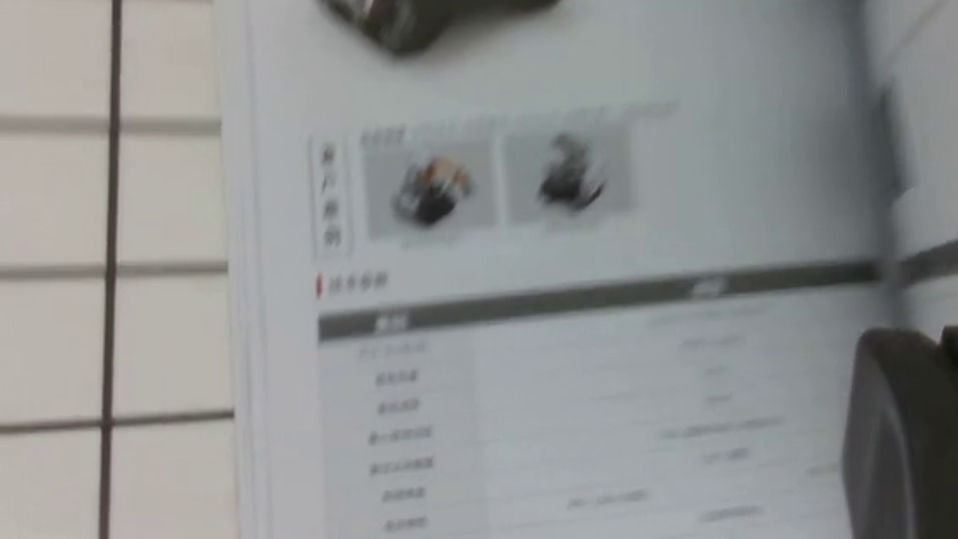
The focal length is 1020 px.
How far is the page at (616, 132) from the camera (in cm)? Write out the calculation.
Actual span ≈ 21.5 cm
Opposite edges: (226, 155), (861, 119)
Span in the image = √((861 - 226)² + (155 - 119)²) = 636 px
Distance from the camera = focal length · actual span / span in the image = 1020 · 21.5 / 636 = 34.5 cm
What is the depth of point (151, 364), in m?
0.295
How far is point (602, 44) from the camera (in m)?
0.334
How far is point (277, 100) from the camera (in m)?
0.316
